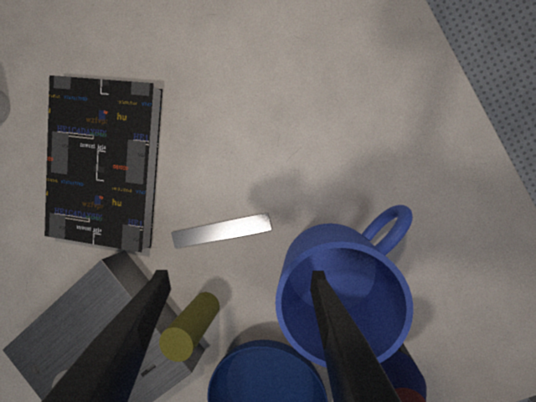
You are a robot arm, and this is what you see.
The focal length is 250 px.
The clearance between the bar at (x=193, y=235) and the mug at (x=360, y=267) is 2.5 cm.
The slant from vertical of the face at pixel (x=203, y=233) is 90 degrees.
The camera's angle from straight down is 9 degrees.
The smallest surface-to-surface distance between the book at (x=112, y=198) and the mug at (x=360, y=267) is 15.0 cm.
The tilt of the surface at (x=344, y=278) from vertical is 90 degrees.
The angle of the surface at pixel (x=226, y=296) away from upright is 90 degrees.
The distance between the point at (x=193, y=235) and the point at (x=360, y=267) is 17.7 cm.
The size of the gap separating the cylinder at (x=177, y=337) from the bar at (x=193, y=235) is 5.5 cm.
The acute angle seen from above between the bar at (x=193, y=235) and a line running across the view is 12 degrees.
